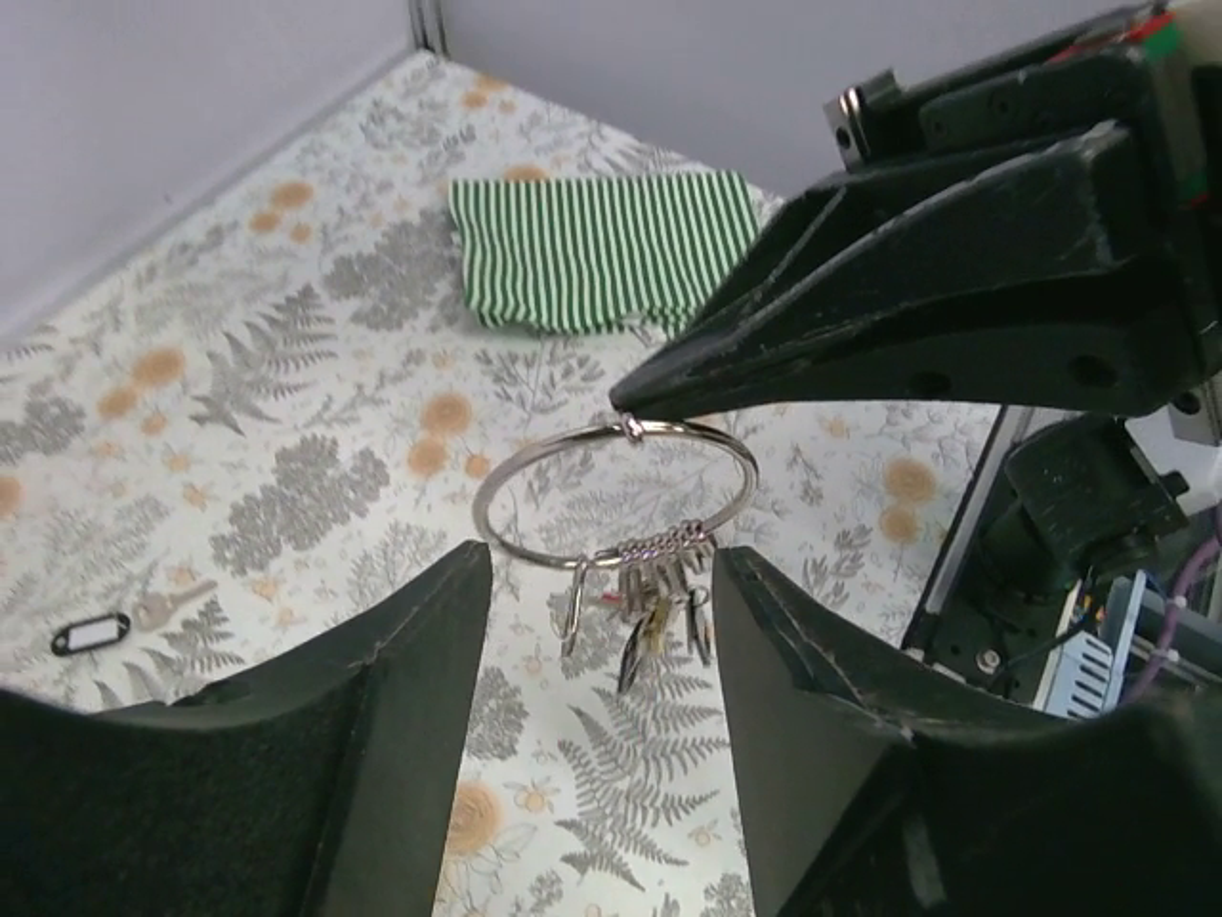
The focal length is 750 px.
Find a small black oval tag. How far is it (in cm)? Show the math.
Pixel: (88, 633)
Edge pixels: (49, 645), (131, 624)
Size in pixels = √((131 - 49)² + (645 - 624)²) = 85 px
Actual size ≈ 5.1 cm
Depth = focal length · actual size / size in pixels = 750 · 5.1 / 85 = 45.0 cm
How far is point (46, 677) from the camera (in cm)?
46.2
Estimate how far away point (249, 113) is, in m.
0.720
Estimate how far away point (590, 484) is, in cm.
54.9
